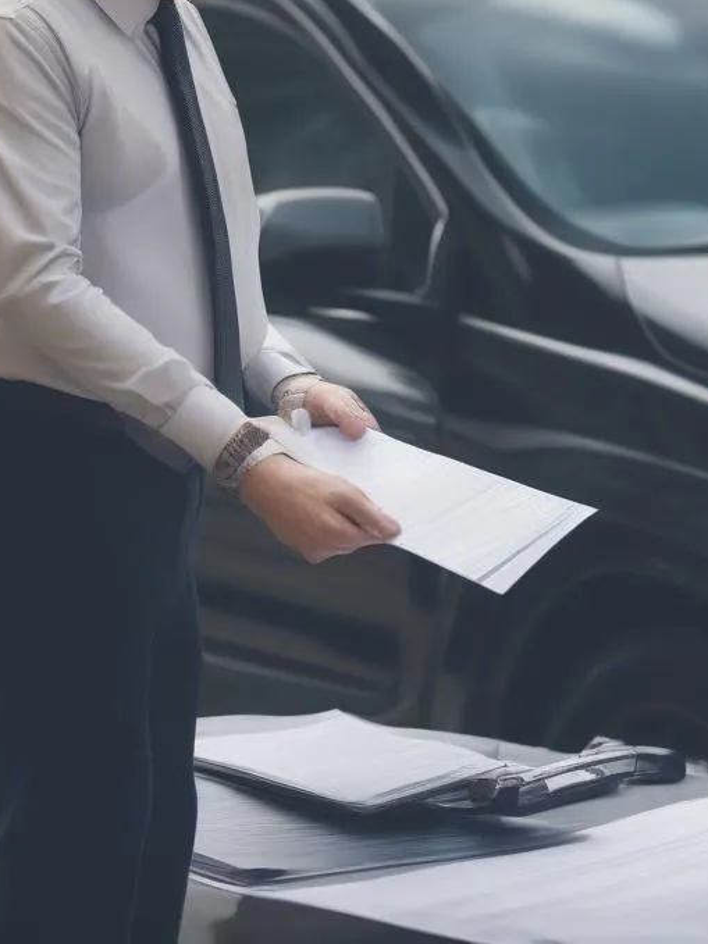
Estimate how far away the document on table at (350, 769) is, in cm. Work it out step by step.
Endpoints: (194, 748), (505, 763)
Physical size ≈ 37.0 cm
Apparent size = √((505 − 194)² + (763 − 748)²) = 311 px
Focal length ≈ 4720 px
Depth = focal length × physical size ÷ apparent size = 4720 × 37.0 ÷ 311 = 561.5 cm
